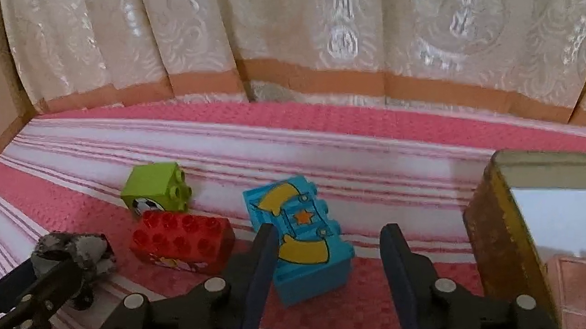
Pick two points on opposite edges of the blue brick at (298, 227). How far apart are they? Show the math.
Actual span ≈ 6.6 cm
Endpoints: (281, 180), (324, 293)
Apparent span = √((324 − 281)² + (293 − 180)²) = 121 px
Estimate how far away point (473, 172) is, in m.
0.22
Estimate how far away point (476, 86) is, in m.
0.27
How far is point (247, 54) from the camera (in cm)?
29.0
